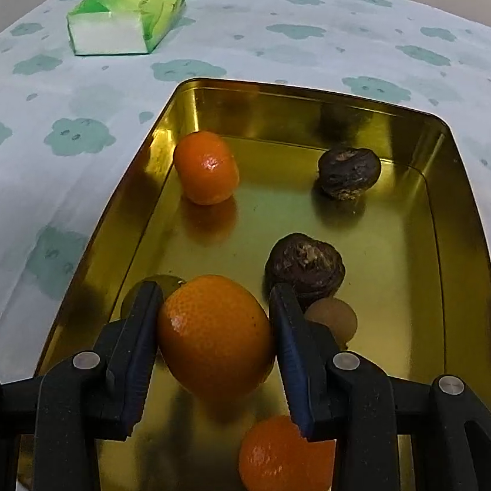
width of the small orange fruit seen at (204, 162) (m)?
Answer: It's about 0.032 m across.
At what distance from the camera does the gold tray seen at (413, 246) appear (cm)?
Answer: Approximately 19.3 cm.
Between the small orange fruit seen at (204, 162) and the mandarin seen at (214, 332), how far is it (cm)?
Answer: Estimated: 11.2 cm.
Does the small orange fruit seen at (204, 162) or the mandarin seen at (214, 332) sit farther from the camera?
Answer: The small orange fruit, by depth.
